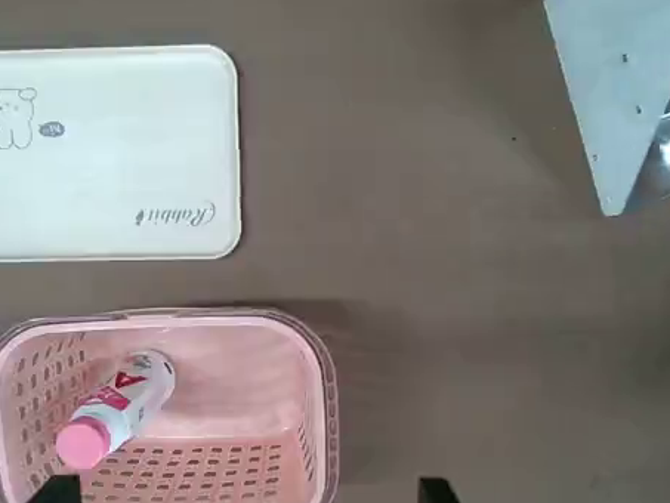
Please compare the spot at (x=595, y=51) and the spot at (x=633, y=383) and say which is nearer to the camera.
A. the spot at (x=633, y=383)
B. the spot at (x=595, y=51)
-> B
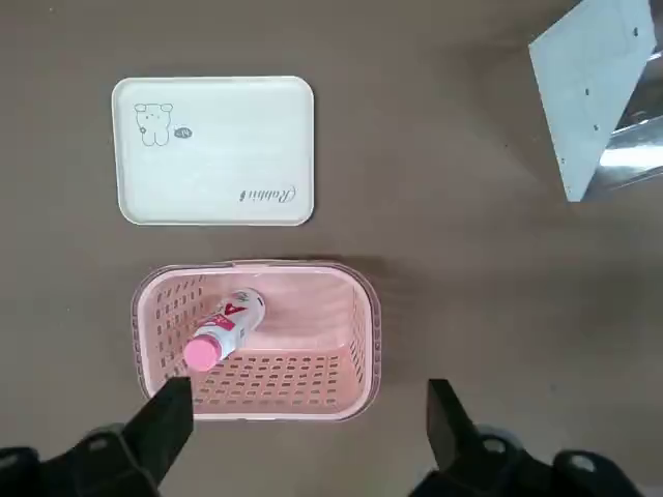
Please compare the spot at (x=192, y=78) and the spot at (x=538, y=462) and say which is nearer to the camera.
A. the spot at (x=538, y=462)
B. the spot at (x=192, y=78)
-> A
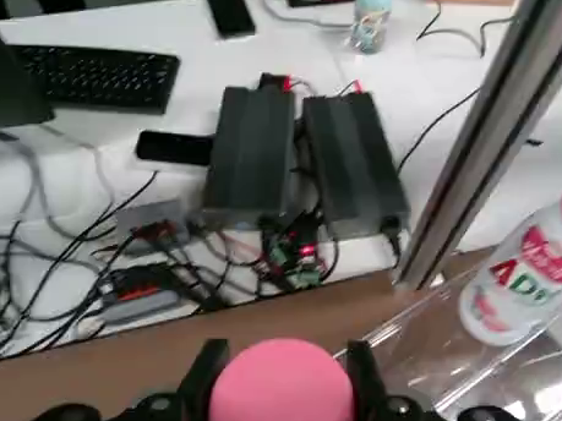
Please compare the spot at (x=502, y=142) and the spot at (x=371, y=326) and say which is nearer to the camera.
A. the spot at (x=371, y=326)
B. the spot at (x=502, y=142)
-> B
